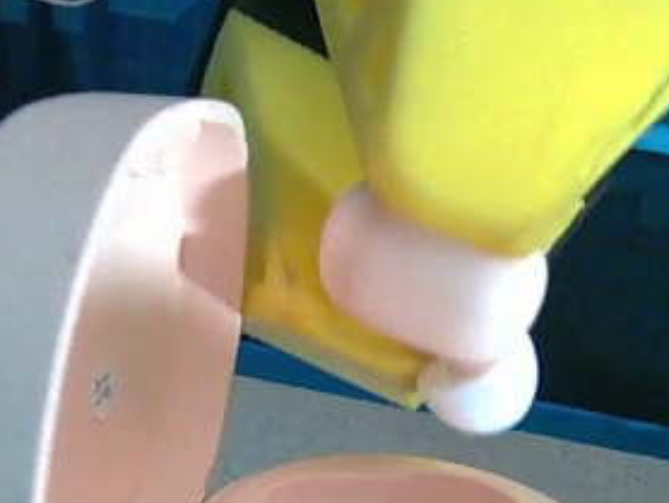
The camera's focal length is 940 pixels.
Input: Out of the surface at (610, 369) and the surface at (523, 494), which one is the farther away? Answer in a sentence.
Output: Comparing how far the surface at (610, 369) and the surface at (523, 494) are from the camera, the farther is the surface at (610, 369).
Input: Using depth, how far is the surface at (253, 451) from the surface at (523, 494)? Answer in a sentence.
Output: Measured point to point, the surface at (253, 451) and the surface at (523, 494) are 52.6cm apart.
Input: i need the depth for the surface at (379, 193)
Answer in a sentence.
Output: The distance from the camera to the surface at (379, 193) is 8.0cm.
